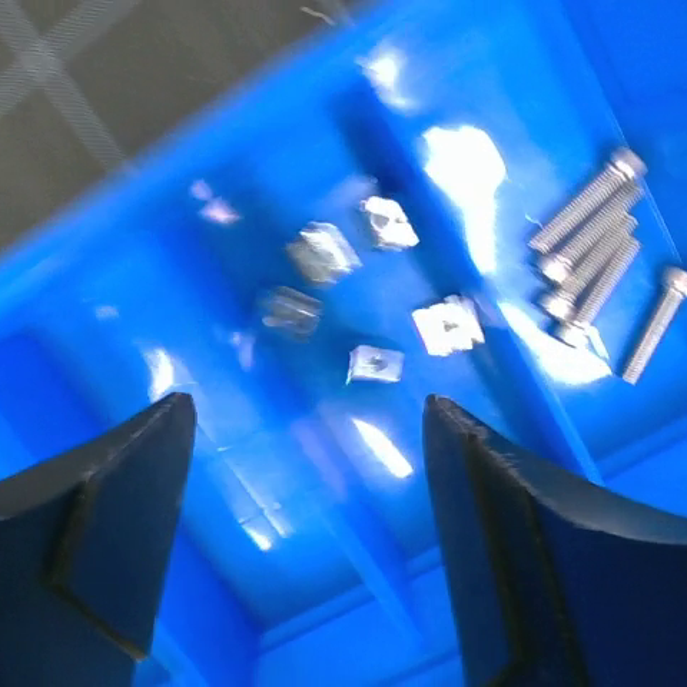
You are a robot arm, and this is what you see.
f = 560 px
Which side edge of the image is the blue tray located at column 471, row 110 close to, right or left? right
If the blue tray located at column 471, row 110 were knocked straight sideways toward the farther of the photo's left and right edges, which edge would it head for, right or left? left
